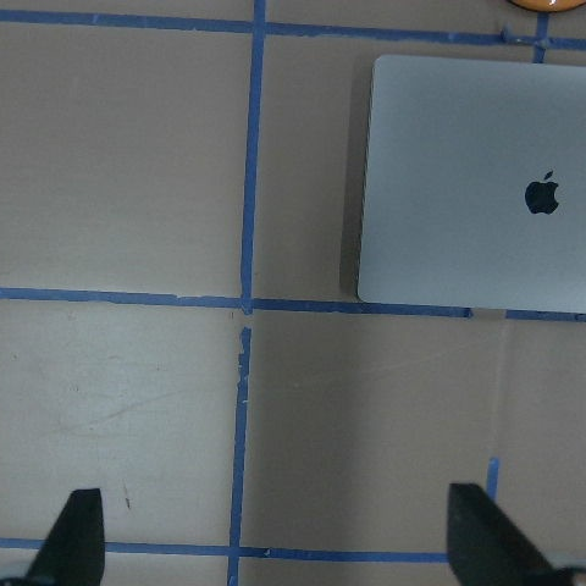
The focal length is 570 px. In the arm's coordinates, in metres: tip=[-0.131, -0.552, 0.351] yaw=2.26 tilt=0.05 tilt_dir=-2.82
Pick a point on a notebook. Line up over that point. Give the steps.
Notebook: at (488, 184)
Going straight down, the gripper lands at: (238, 331)
Error right in the image ≈ 0.223 m
Error up in the image ≈ 0.126 m
Image right, in the arm's axes = (cos(yaw), sin(yaw)) = (cos(2.26), sin(2.26)) = (-0.636, 0.772)
Image up, in the arm's axes = (-sin(yaw), cos(yaw)) = (-0.772, -0.636)
Move = error right · image right + error up · image up = 0.223 · (-0.636, 0.772) + 0.126 · (-0.772, -0.636) = (-0.239, 0.092) m
New position = tip + move = (-0.131, -0.552) + (-0.239, 0.092) = (-0.370, -0.460) m
Length of the move = √((-0.239)² + 0.092²) = 0.256 m
Lined up before the move (within 0.02 m)? 0.256 ≥ 0.02, so no
